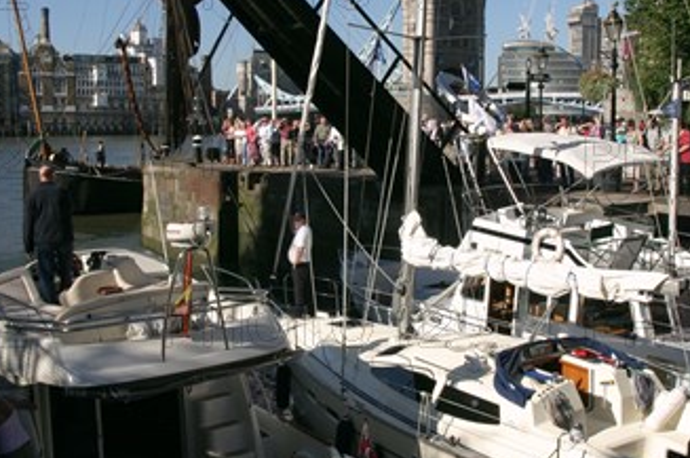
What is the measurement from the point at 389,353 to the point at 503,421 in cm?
210

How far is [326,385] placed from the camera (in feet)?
36.3

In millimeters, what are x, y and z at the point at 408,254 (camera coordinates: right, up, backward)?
(810, -321, -12154)

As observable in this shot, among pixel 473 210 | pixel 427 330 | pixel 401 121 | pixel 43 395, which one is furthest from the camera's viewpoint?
pixel 401 121

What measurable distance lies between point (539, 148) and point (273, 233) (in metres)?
9.08

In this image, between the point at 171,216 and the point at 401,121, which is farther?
the point at 171,216

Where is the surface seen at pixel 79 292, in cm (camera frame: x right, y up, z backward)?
(-257, -61, -931)

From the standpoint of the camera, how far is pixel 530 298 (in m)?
12.9

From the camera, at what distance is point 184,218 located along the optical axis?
25.2 meters

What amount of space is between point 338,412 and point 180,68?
16.3 m

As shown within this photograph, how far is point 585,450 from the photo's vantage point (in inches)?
335

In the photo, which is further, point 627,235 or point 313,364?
point 627,235

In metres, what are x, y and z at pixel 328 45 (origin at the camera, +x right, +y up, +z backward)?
(-0.31, 3.45, -17.90)

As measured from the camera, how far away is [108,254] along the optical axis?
10851 mm

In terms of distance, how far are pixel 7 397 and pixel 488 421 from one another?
4.52 m

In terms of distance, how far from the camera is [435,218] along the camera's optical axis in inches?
852

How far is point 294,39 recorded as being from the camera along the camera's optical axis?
17.9m

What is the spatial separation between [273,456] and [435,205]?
41.5 ft

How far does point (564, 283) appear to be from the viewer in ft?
38.9

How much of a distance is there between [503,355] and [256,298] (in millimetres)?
2572

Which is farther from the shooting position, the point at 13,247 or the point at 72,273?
the point at 13,247

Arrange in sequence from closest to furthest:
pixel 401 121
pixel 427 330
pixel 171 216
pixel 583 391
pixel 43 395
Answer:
pixel 43 395
pixel 583 391
pixel 427 330
pixel 401 121
pixel 171 216

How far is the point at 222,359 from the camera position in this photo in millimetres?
7961
